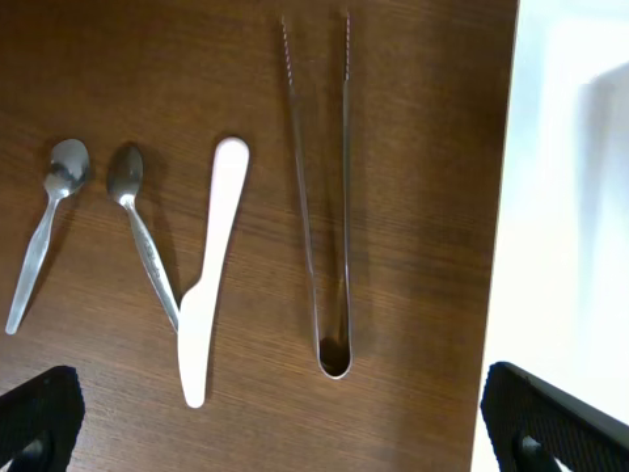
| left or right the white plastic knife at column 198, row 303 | Left |
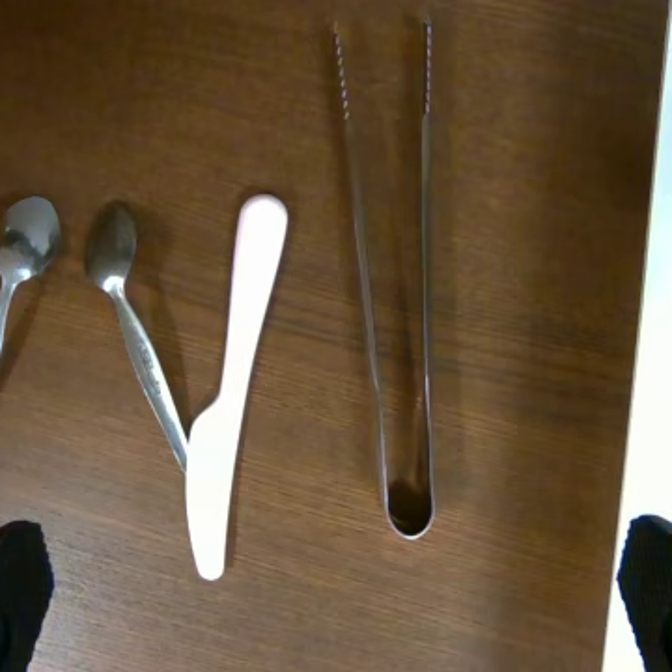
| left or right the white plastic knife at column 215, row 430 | Left |
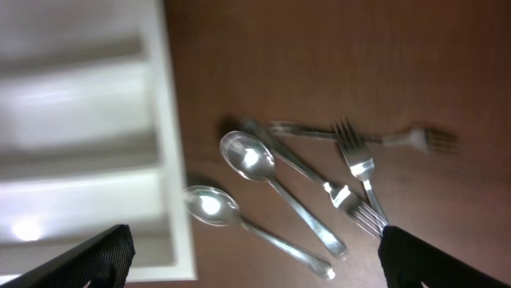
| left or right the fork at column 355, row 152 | Right |
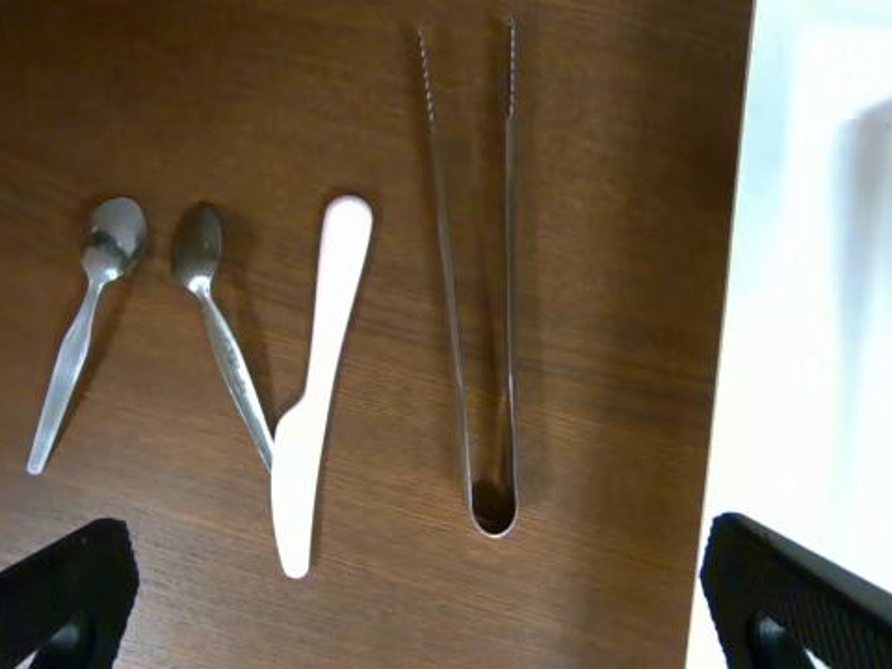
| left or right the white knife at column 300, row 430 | Left |
